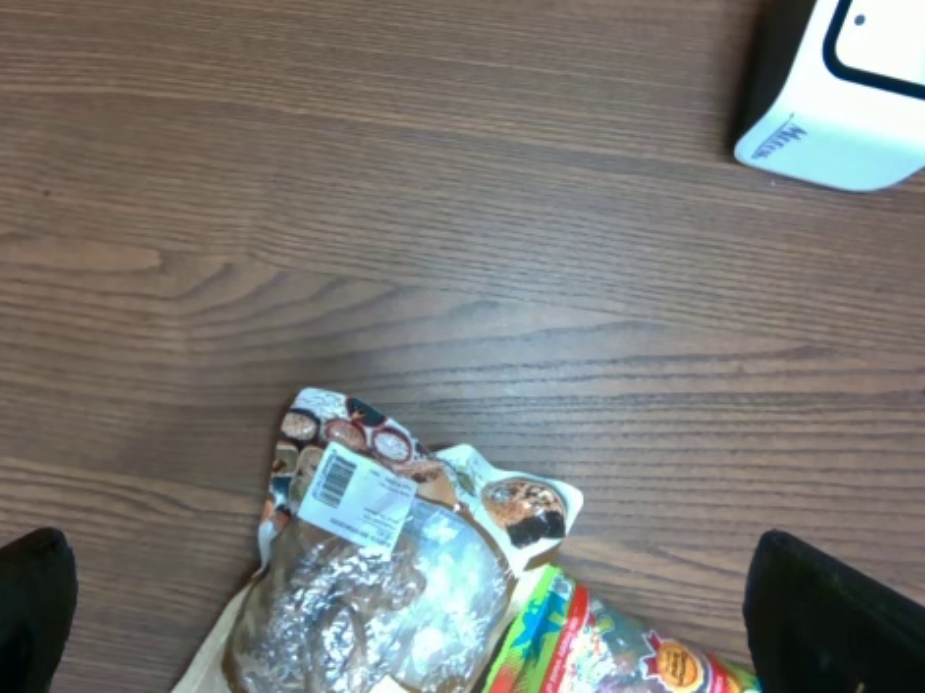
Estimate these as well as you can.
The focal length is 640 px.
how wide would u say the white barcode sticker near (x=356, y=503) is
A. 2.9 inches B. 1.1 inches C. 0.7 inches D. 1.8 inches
D
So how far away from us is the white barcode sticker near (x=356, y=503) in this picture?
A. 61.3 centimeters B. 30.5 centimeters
B
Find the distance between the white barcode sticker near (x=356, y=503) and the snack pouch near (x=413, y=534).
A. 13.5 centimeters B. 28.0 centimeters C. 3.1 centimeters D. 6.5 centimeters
C
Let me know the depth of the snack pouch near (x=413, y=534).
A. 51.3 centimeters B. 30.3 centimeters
B
